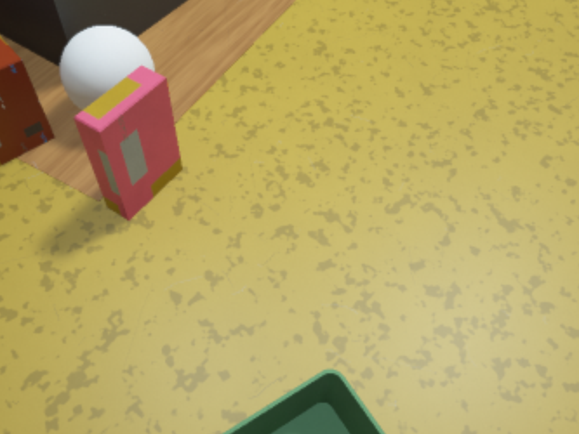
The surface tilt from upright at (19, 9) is 0 degrees.
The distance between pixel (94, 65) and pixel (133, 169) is 7.2 centimeters.
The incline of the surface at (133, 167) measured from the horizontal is 90 degrees.
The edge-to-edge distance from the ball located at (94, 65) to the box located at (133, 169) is 2.8 centimeters.
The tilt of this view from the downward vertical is 36 degrees.
